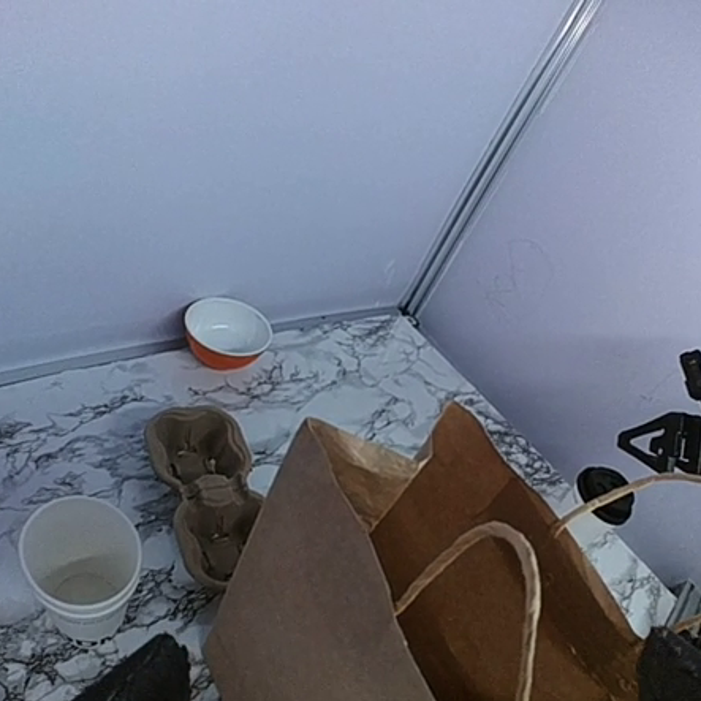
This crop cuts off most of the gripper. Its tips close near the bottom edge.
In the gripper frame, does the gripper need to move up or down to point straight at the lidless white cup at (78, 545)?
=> down
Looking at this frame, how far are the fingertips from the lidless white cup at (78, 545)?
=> about 36.9 cm
